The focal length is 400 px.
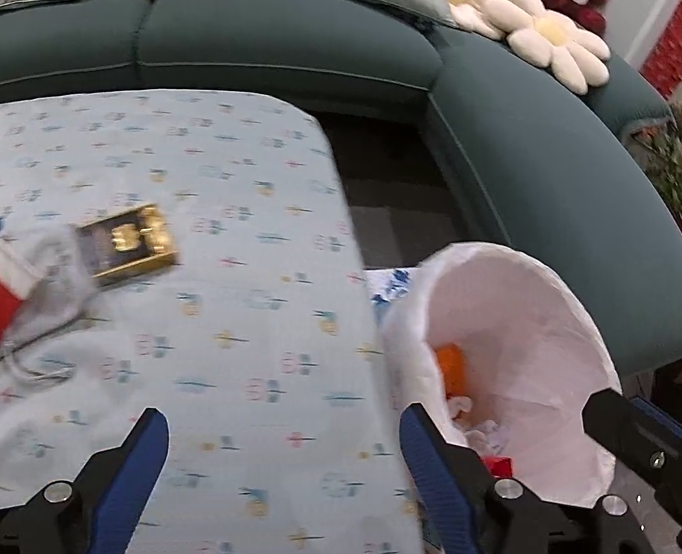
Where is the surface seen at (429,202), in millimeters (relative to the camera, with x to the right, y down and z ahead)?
(260, -218, 1128)

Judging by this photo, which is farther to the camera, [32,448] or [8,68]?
[8,68]

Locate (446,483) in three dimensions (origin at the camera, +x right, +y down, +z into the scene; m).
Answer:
(0.026, 0.048, 0.082)

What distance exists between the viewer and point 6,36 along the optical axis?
1.671ft

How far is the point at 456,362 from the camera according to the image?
45.7cm

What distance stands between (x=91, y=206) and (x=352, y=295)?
22.8cm

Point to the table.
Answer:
(255, 286)

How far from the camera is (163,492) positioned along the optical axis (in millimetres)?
186

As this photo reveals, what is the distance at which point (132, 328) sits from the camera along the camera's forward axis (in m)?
0.237

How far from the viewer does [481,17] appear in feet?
3.665

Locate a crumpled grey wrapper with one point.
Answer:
[61,286]

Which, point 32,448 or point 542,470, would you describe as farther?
point 542,470

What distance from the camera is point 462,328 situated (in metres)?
0.439

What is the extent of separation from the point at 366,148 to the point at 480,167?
0.520 meters

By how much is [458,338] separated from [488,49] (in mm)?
968

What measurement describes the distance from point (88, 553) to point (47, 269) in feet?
0.801

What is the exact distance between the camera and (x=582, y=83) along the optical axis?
3.489 ft

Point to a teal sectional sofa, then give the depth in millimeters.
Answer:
(216, 46), 695 millimeters

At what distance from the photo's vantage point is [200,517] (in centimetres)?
18.6

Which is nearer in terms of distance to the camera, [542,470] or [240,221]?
[240,221]
